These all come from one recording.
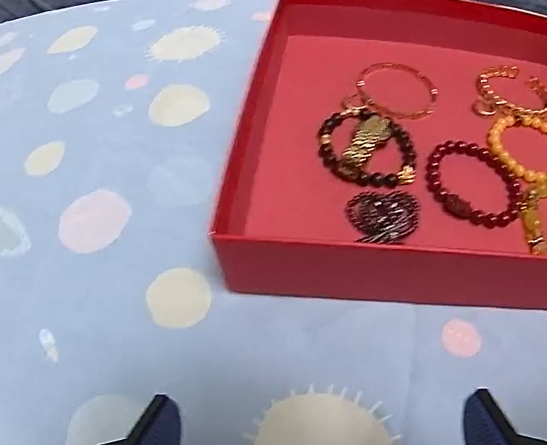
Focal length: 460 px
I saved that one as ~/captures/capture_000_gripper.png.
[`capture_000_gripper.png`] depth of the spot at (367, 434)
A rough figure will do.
17 cm.
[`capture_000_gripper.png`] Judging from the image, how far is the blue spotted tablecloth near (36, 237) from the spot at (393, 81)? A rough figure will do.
26 cm.
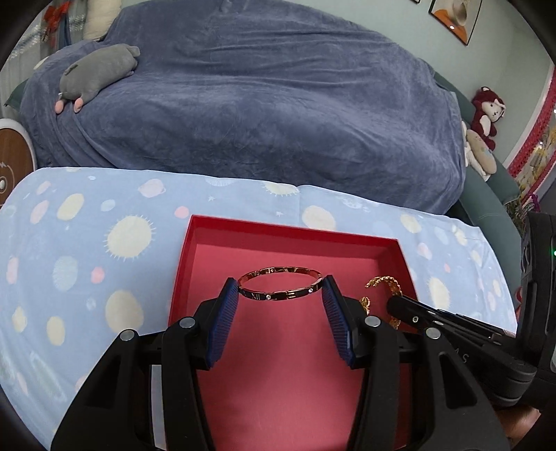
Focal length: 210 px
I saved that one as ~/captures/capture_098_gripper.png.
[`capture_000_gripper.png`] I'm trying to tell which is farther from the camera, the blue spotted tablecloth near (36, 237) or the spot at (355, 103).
The spot at (355, 103).
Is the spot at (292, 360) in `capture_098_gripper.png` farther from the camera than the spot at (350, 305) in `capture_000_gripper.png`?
No.
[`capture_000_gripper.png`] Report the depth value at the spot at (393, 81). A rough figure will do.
31 cm.
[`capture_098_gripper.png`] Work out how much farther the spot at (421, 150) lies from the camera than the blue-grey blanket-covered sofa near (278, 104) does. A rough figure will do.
13 cm.
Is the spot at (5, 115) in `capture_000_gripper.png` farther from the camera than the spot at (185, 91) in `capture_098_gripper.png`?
No.
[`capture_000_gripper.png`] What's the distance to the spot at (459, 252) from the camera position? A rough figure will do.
17 cm.
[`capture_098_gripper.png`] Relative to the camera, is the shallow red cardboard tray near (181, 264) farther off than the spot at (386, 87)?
No.
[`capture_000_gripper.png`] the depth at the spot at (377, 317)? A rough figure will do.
21 cm.
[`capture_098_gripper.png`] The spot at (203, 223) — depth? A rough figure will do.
19 cm.
